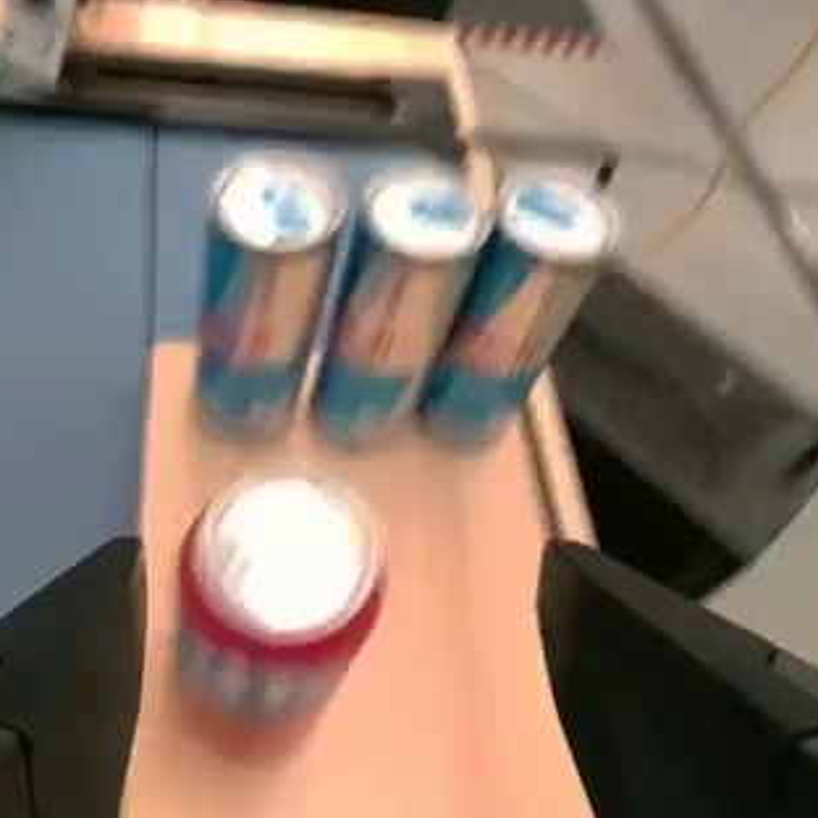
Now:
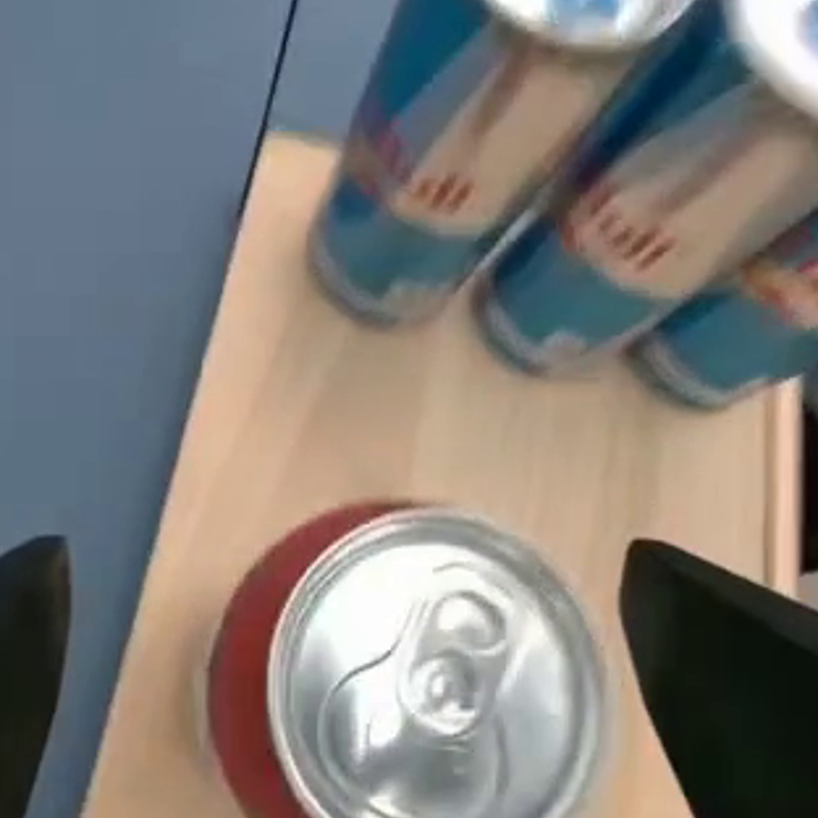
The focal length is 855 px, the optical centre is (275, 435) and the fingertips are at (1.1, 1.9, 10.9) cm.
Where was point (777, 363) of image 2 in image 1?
[499, 402]
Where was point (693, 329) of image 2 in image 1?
[447, 398]
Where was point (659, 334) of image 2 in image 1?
[429, 406]
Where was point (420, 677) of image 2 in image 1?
[293, 558]
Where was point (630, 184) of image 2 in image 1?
[360, 314]
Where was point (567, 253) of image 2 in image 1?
[345, 362]
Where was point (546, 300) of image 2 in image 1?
[347, 396]
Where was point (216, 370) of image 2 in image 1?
[153, 491]
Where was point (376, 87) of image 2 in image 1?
[202, 300]
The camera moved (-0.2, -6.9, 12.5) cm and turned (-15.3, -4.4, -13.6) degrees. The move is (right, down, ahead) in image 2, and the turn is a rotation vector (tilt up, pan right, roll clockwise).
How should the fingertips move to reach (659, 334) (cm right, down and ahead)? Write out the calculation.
Same point in image 1: (429, 406)
Lens distortion: small
With the camera's turn undone = (429, 406) rotated by (15.3, 4.4, 13.6) degrees = (536, 218)
Shift in x = 536 - 659 = -123 px
Pixels from centre = 536 - 275 = 261 px
Depth = (focal length · move right - pixels from centre · move ahead) / shift = (855 · (-0.2) - 261 · 12.5) / (-123) = (-171 - 3262.5) / (-123) = -3433.5 / (-123) = 27.9 cm
Right of the camera = (x - centre x) · depth / focal length = (659 - 275) · 27.9 / 855 = 12.5 cm
Down from the camera = (y - centre y) · depth / focal length = (334 - 435) · 27.9 / 855 = -3.3 cm
Offset = (right, down, depth) - fingertips = (12.5, -3.3, 27.9) - (1.1, 1.9, 10.9) = (11.4, -5.2, 17.0) cm
Between the fingers? no
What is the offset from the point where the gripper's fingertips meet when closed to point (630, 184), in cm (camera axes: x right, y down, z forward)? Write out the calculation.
Same point in image 1: (360, 314)
Lens distortion: small
With the camera's turn undone = (360, 314) rotated by (15.3, 4.4, 13.6) degrees = (493, 100)
Shift in x = 493 - 630 = -137 px
Pixels from centre = 493 - 275 = 218 px
Depth = (focal length · move right - pixels from centre · move ahead) / shift = (855 · (-0.2) - 218 · 12.5) / (-137) = (-171 - 2725) / (-137) = -2896 / (-137) = 21.1 cm
Right of the camera = (x - centre x) · depth / focal length = (630 - 275) · 21.1 / 855 = 8.8 cm
Down from the camera = (y - centre y) · depth / focal length = (184 - 435) · 21.1 / 855 = -6.2 cm
Offset = (right, down, depth) - fingertips = (8.8, -6.2, 21.1) - (1.1, 1.9, 10.9) = (7.7, -8.1, 10.2) cm
Between the fingers? no
